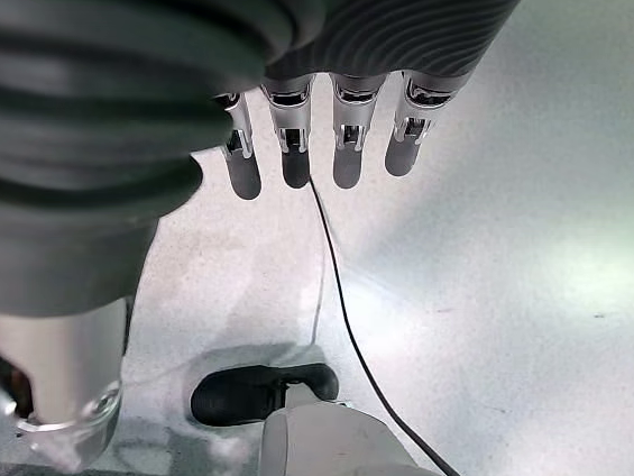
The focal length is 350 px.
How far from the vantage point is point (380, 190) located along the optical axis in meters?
0.600

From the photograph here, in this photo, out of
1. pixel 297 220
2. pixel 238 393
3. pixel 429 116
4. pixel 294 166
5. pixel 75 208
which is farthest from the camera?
pixel 297 220

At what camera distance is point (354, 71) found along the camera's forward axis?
0.085 meters

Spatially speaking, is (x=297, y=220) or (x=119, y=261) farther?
(x=297, y=220)

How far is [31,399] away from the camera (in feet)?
0.252

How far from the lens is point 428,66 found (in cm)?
8.8

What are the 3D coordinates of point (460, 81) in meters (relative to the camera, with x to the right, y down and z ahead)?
(0.042, -0.046, 0.110)

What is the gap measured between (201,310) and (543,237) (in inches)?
22.60

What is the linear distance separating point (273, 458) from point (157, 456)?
347 mm

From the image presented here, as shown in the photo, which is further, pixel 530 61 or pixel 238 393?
pixel 530 61

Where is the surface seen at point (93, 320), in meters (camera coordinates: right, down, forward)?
(-0.045, 0.017, 0.071)

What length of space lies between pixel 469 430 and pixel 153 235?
62.1 centimetres

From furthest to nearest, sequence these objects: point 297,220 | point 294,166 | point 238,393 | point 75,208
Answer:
point 297,220
point 238,393
point 294,166
point 75,208

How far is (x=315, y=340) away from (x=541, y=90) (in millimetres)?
603

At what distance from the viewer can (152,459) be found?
0.469m

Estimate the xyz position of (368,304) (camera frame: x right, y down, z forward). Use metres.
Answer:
(0.081, 0.105, 0.557)

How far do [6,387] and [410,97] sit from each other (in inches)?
5.25

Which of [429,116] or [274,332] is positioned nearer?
[429,116]

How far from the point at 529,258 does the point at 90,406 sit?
662 mm

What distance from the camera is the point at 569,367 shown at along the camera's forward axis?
581 millimetres

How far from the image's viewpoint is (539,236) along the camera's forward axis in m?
0.616

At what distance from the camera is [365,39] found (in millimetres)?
73

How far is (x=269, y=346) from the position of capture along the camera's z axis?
20.68 inches
